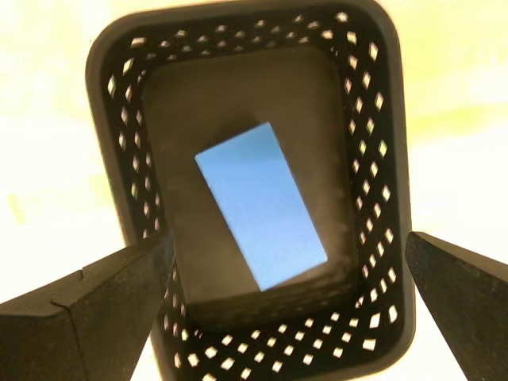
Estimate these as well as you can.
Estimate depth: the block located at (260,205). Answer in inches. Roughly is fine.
6 inches

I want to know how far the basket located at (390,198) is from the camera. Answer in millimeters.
162 millimeters

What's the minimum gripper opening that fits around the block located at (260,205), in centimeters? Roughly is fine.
4 centimeters

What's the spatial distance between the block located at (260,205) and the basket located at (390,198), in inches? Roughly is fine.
3 inches

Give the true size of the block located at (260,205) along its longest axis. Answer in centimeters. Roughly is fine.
8 centimeters

